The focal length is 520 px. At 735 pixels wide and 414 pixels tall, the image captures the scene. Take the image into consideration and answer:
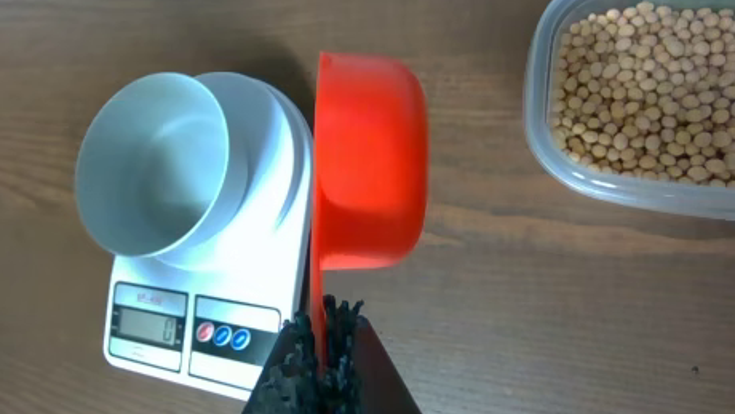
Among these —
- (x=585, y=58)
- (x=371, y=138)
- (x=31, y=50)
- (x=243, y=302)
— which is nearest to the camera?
(x=371, y=138)

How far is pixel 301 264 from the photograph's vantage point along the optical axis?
1.110 ft

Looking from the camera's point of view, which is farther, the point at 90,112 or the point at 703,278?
the point at 90,112

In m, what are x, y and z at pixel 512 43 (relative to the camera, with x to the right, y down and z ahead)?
(0.093, -0.107, 0.344)

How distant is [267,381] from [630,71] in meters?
0.256

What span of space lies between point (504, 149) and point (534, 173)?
0.023 metres

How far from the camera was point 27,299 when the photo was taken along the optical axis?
0.425 metres

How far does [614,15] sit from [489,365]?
0.660 ft

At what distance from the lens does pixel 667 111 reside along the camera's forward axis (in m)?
0.258

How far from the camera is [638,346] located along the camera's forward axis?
29.4 centimetres

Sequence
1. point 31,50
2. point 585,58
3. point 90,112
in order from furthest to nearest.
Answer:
point 31,50 > point 90,112 > point 585,58

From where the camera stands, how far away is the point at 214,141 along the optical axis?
348mm

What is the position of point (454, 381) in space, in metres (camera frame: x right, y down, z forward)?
(0.050, 0.101, 0.316)

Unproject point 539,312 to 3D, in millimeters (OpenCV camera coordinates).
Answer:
(96, 59, 310)

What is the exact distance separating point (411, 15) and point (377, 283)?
0.190 meters

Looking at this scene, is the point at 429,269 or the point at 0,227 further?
the point at 0,227

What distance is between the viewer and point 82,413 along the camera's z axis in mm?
387

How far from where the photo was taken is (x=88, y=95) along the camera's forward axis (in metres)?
0.450

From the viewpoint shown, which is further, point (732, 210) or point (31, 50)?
point (31, 50)

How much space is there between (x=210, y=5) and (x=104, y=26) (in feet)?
0.394

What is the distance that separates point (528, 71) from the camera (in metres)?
0.264

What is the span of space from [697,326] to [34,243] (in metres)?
0.490

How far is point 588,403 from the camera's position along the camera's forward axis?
29.5 cm
